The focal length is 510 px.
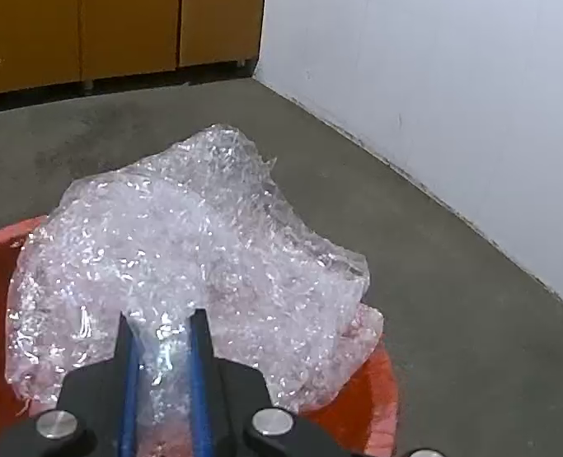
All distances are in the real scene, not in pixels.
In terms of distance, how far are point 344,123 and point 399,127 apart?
0.246 metres

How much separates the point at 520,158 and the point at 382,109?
507 mm

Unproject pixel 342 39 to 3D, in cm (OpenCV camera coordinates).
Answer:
(22.4, -62.2, 160.8)

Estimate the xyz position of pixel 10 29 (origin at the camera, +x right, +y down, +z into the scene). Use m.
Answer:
(-0.857, -0.657, 1.382)

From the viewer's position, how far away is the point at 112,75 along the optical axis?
1.706 meters

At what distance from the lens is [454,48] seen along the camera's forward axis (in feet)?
4.151

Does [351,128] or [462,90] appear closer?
[462,90]

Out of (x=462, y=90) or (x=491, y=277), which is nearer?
(x=491, y=277)

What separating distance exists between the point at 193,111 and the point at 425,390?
1240mm

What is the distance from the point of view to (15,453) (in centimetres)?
6.4

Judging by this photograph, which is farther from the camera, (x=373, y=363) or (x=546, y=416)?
(x=546, y=416)

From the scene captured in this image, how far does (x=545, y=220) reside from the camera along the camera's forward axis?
1.165 metres

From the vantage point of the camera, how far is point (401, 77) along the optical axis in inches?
57.30

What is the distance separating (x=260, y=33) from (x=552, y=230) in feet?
4.469

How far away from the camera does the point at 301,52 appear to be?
1790 mm

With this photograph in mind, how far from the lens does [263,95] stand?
6.321 ft

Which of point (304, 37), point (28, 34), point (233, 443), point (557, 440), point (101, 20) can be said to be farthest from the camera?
point (304, 37)

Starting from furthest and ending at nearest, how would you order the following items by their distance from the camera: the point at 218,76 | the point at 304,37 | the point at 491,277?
the point at 218,76, the point at 304,37, the point at 491,277

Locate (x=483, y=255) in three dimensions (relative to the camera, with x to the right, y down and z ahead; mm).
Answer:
(540, 75, 1269)

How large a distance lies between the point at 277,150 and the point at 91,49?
2.436ft

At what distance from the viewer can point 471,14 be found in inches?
46.54

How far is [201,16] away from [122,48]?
0.331 metres

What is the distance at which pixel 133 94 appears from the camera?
5.826 ft
